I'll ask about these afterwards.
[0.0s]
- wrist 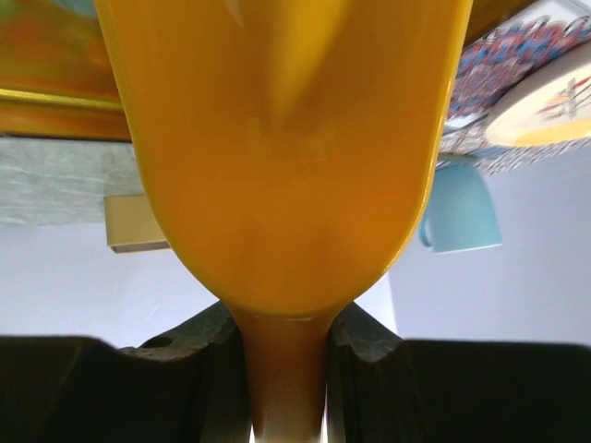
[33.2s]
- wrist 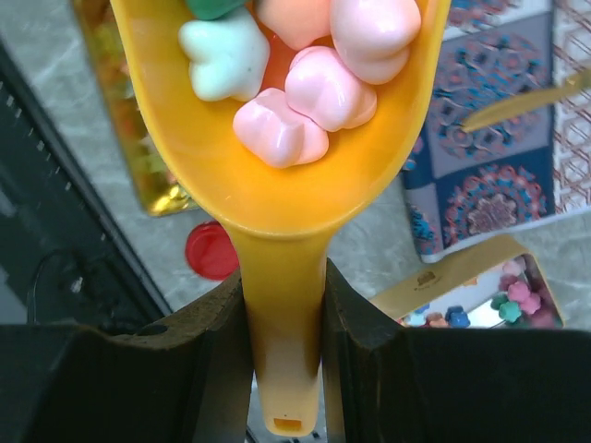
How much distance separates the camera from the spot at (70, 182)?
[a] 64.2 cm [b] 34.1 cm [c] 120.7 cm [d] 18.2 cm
[b] 34.1 cm
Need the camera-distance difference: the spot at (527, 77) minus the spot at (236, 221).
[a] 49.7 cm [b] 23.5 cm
[b] 23.5 cm
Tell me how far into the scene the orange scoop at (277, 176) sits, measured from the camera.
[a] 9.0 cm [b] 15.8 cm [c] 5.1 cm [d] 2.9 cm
[a] 9.0 cm
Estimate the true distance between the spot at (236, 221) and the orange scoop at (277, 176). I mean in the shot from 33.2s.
1.5 cm
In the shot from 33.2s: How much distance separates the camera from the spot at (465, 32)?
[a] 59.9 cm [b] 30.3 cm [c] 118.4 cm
[b] 30.3 cm
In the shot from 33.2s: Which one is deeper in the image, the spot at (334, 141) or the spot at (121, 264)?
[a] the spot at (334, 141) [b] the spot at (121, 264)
[b] the spot at (121, 264)
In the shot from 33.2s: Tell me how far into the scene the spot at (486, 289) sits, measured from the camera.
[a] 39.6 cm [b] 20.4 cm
[a] 39.6 cm
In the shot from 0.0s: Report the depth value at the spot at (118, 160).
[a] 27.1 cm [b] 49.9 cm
[a] 27.1 cm
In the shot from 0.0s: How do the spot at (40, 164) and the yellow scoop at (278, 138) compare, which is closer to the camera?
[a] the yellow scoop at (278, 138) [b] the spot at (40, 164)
[a] the yellow scoop at (278, 138)
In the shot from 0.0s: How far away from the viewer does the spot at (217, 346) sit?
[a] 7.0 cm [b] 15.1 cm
[a] 7.0 cm
